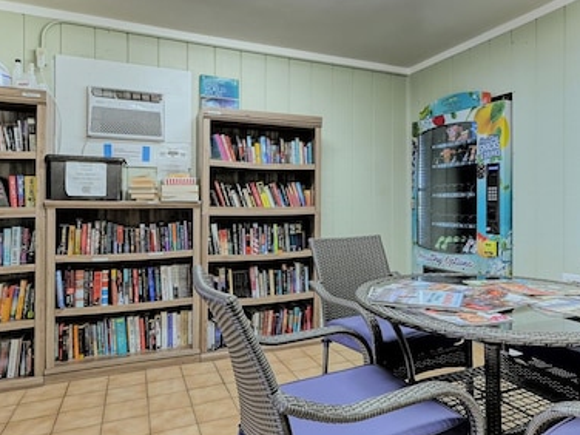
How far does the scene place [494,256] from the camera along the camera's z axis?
3.21 metres

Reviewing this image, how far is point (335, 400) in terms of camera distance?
1.42 meters

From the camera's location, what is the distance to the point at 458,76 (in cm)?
355

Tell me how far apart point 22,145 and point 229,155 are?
1.36 metres

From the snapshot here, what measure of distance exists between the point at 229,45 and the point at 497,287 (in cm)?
285

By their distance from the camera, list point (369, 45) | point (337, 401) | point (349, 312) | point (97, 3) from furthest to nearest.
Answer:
point (369, 45) > point (97, 3) > point (349, 312) > point (337, 401)

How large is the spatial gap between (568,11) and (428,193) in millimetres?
1814

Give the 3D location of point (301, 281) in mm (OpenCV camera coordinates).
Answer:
(115, 539, 3628)

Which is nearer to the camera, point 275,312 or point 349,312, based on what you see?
point 349,312

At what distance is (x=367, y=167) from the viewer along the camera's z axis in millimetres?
4114

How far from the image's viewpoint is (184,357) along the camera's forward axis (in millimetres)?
3233

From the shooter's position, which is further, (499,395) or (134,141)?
(134,141)

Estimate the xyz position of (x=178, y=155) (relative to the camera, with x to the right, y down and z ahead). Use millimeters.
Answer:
(-878, -507, 3477)

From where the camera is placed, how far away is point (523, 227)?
302cm

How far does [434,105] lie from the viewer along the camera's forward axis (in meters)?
3.79

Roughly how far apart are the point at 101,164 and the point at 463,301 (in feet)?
8.33

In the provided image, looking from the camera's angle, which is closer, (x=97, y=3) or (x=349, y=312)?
(x=349, y=312)

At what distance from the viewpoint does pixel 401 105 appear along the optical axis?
4.20m

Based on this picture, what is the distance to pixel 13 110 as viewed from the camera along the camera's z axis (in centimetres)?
308

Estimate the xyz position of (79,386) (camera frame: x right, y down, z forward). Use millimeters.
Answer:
(-1337, 1082, 2920)

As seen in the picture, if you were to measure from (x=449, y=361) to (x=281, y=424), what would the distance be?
142cm

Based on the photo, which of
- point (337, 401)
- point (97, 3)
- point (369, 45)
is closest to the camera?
point (337, 401)

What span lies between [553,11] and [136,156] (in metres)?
3.19
